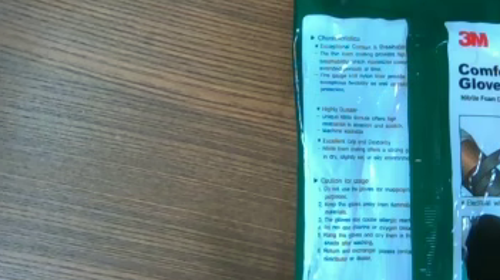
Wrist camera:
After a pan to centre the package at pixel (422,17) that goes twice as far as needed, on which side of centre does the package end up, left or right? Left
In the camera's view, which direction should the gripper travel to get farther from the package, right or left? Left
